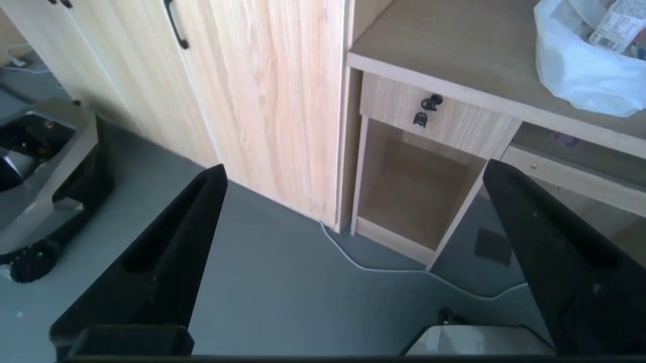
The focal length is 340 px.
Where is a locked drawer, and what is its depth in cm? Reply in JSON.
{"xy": [476, 130], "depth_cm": 61.9}
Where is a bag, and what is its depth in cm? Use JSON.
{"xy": [590, 76], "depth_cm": 49.5}
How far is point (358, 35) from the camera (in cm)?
63.4
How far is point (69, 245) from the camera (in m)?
1.10
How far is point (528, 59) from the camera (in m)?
0.60
